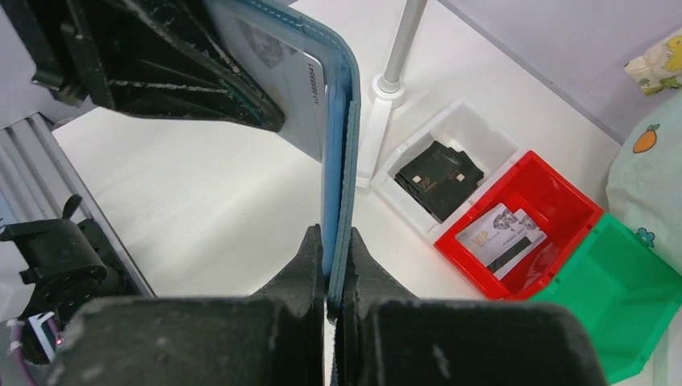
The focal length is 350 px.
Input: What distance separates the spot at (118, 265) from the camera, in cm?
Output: 44.7
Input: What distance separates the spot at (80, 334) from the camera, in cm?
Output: 3.2
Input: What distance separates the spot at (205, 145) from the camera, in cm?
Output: 53.2
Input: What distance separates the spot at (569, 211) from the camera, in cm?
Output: 46.8
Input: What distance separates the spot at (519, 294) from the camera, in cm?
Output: 41.3
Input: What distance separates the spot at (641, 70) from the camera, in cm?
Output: 48.3
